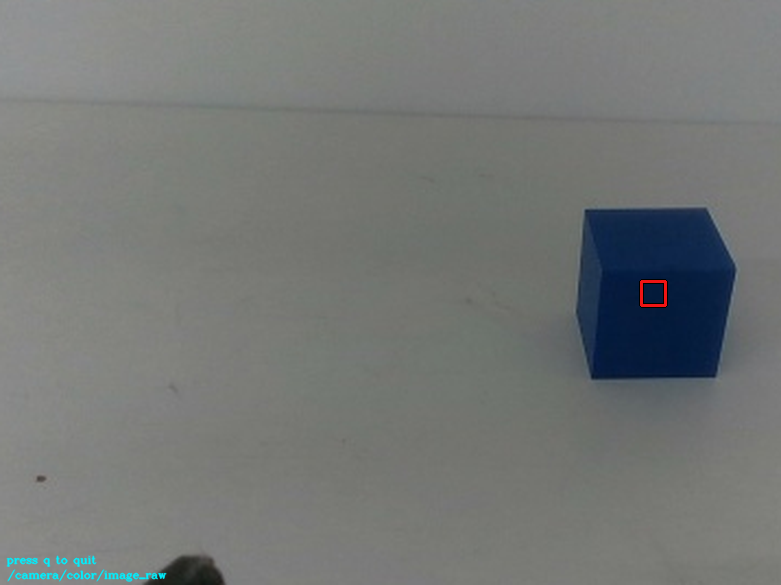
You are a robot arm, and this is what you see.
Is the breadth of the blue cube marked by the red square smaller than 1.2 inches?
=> no
